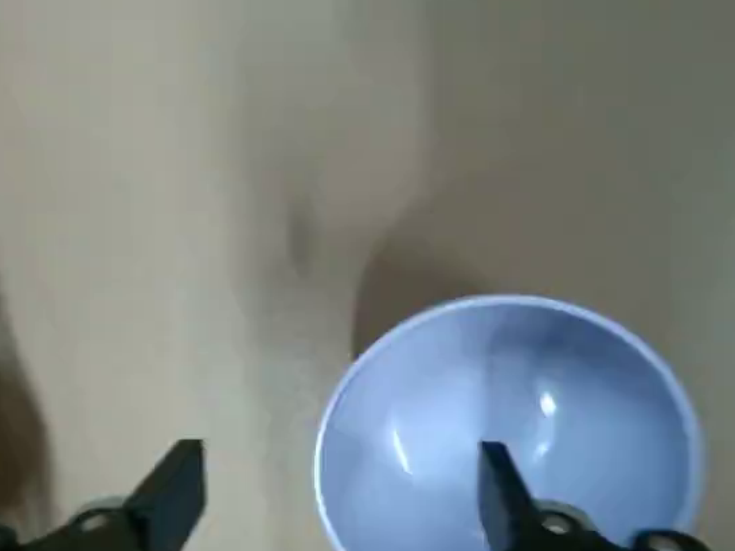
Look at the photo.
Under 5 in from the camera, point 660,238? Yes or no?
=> no
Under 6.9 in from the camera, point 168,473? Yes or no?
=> yes
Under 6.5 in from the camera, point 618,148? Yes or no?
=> no
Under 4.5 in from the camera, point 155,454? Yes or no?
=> no
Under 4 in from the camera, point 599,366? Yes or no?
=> no
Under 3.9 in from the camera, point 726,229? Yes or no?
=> no
